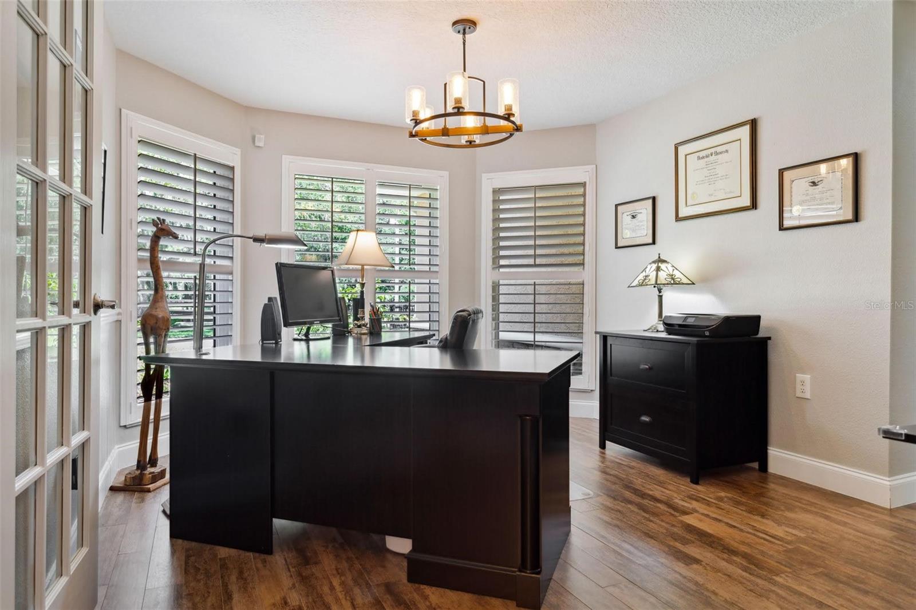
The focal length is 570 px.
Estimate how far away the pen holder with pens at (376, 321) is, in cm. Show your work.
Edge pixels: (374, 304), (375, 334)
True size: about 19.8 cm
Size in pixels = sqrt((375 - 374)^2 + (334 - 304)^2) = 30 px
Depth = focal length * true size / size in pixels = 570 * 19.8 / 30 = 376.2 cm
